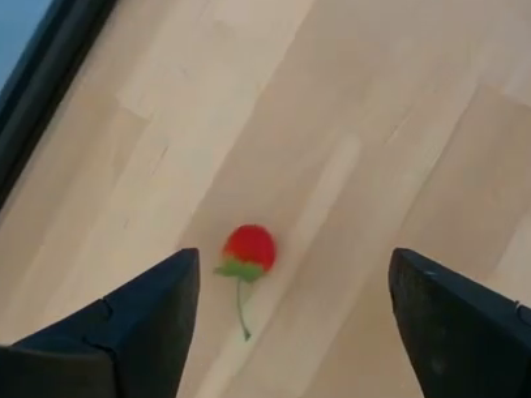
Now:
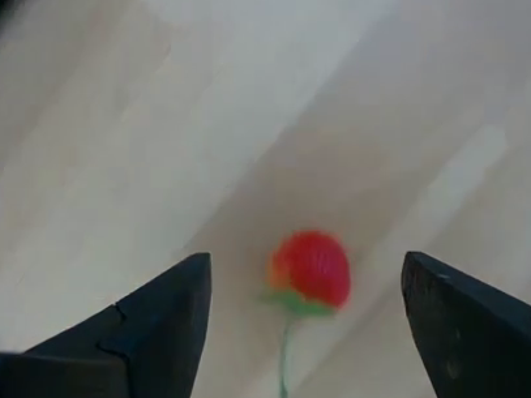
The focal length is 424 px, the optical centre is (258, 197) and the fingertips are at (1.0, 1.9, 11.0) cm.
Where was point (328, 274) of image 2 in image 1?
[258, 249]
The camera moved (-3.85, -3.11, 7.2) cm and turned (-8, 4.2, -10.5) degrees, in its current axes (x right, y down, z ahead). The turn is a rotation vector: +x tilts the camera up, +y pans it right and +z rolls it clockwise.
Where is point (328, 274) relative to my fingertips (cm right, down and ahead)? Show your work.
Match in image 1: (258, 249)
Lens distortion: small
With the camera's turn undone = (258, 249) rotated by (8, -4.2, 10.5) degrees = (223, 186)
Shift in x = 223 - 328 = -105 px
Pixels from centre = 223 - 258 = -35 px
Depth = (focal length · move right - pixels from centre · move ahead) / shift = (424 · (-3.85) - (-35) · 7.2) / (-105) = (-1632.4 - (-252)) / (-105) = -1380.4 / (-105) = 13.1 cm
Right of the camera = (x - centre x) · depth / focal length = (328 - 258) · 13.1 / 424 = 2.2 cm
Down from the camera = (y - centre y) · depth / focal length = (274 - 197) · 13.1 / 424 = 2.4 cm
Offset = (right, down, depth) - fingertips = (2.2, 2.4, 13.1) - (1.0, 1.9, 11.0) = (1.2, 0.5, 2.1) cm
If I closed now, would that point be between the fingertips? no
